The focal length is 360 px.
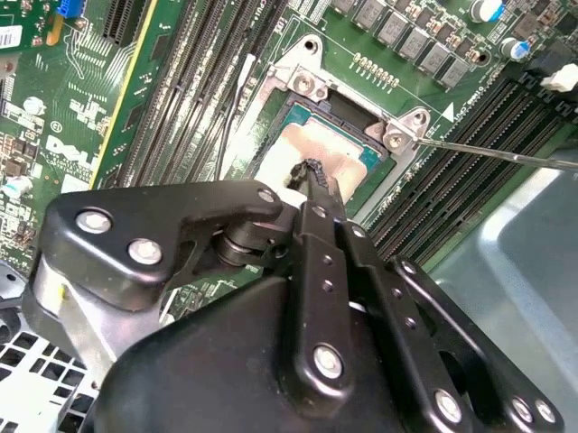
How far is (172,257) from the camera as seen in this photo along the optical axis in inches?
2.94

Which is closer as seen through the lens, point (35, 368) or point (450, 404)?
point (450, 404)

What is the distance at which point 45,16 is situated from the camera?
125 millimetres

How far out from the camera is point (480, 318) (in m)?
0.160

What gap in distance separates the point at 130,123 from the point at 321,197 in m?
0.083

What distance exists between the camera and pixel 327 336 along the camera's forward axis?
69 mm

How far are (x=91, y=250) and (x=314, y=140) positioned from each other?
10.9 cm

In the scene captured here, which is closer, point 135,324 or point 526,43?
point 135,324

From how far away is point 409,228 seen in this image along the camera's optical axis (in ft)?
0.600

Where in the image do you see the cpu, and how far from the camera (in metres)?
[339, 153], 0.158 metres

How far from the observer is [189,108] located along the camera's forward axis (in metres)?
0.155

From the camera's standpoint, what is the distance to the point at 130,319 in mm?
69

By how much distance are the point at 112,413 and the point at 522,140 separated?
0.587 feet

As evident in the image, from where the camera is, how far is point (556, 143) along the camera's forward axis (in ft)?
0.522

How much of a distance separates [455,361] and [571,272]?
0.239ft

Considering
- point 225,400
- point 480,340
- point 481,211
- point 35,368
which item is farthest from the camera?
point 35,368

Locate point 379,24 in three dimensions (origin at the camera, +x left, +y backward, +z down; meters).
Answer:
(-0.035, -0.134, -0.071)

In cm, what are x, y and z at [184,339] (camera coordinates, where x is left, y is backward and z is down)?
(1.8, -6.2, 2.2)
